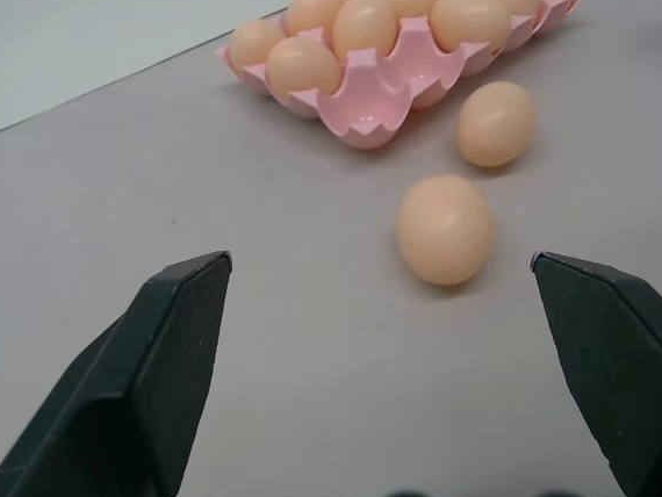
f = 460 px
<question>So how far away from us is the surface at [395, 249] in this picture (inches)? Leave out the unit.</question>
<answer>8.1</answer>
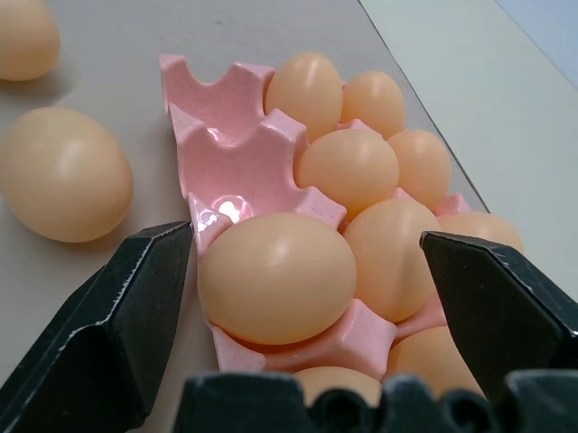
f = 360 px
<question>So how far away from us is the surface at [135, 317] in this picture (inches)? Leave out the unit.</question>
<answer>2.5</answer>
